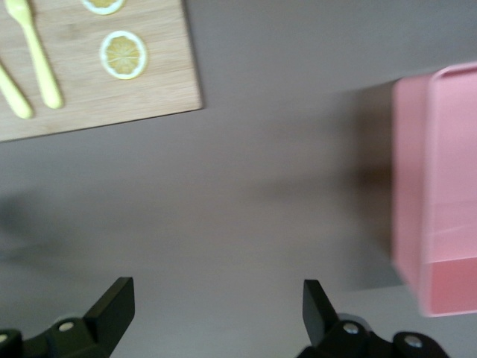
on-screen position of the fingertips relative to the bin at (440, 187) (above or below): below
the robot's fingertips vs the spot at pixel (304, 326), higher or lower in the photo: higher
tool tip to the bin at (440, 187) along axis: 271 mm
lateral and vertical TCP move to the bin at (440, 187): 318 mm right and 17 mm up
